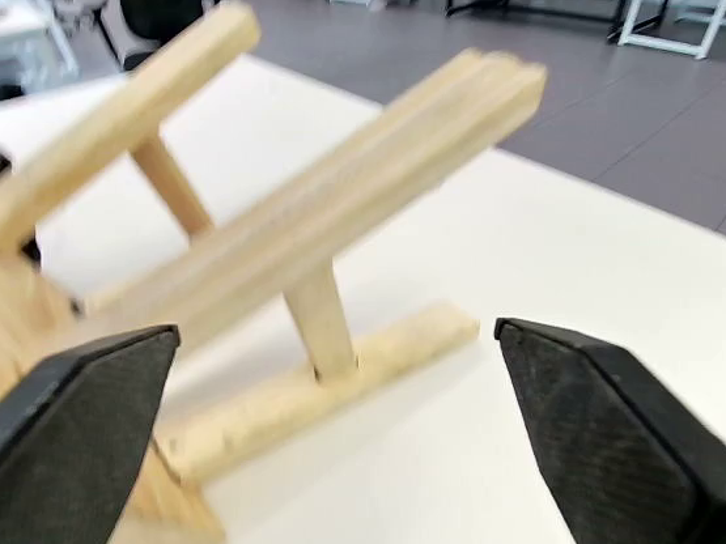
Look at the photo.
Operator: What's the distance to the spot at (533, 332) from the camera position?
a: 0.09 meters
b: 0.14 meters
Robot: a
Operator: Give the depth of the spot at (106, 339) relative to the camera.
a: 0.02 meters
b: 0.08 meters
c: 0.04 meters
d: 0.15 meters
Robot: b
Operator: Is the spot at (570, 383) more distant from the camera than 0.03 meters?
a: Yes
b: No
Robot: a
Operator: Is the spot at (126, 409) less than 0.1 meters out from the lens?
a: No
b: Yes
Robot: b
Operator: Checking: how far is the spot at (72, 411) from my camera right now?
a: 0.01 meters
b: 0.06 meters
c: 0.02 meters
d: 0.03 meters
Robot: b
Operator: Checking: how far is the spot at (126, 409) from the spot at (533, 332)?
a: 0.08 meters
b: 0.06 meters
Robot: a
